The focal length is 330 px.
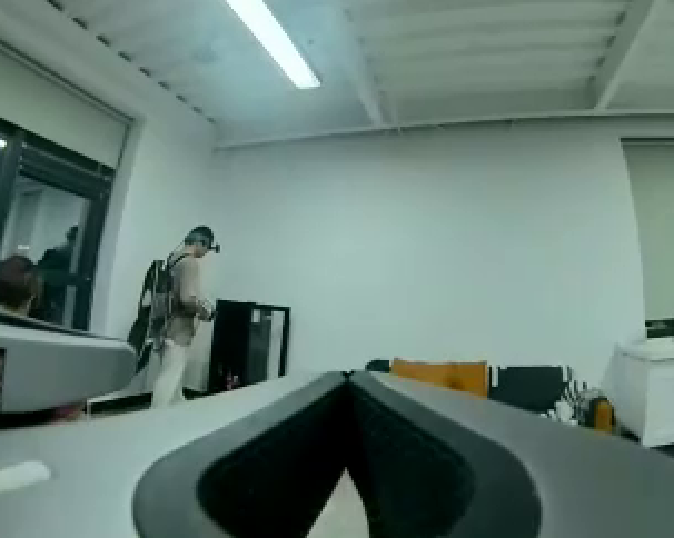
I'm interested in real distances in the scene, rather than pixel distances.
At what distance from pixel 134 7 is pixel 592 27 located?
307.4cm

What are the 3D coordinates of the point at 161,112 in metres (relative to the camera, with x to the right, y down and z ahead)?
(-1.674, -1.417, 2.737)

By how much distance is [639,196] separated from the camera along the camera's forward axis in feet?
7.09

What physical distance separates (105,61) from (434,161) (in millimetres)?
2905

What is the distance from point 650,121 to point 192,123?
4.38 meters

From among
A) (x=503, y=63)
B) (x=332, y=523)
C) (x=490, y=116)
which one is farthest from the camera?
(x=490, y=116)

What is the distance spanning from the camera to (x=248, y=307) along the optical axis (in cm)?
275.6

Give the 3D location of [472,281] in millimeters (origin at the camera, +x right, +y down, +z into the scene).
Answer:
(1050, 115, 2524)

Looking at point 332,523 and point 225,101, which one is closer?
point 332,523

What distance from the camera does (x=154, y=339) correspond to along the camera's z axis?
2.33m

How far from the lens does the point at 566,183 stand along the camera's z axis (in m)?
2.32

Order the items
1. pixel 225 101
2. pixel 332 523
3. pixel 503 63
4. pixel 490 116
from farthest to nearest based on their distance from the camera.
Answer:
1. pixel 225 101
2. pixel 490 116
3. pixel 503 63
4. pixel 332 523

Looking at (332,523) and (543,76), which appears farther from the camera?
(543,76)

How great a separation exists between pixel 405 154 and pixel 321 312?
157.5 cm

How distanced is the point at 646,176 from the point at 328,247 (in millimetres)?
2861

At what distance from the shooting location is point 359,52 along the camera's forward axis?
2010mm

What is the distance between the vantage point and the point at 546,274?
232.6cm

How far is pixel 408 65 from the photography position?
2168 mm

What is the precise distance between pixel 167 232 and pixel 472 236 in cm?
272.7

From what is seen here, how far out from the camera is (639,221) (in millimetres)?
2153

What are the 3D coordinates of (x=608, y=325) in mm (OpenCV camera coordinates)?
(1993, 493, 2111)

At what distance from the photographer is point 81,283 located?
101.83 inches

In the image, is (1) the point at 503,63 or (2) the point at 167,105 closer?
(1) the point at 503,63
